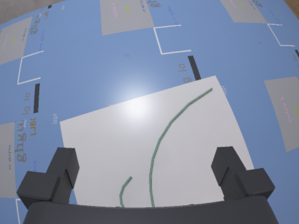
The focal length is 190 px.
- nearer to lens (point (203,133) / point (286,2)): point (203,133)
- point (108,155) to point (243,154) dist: 7.2 in
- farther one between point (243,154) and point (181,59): point (181,59)
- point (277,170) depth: 8.8 in
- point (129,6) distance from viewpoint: 12.6 in
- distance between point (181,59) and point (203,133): 4.6 in
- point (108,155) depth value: 9.1 in
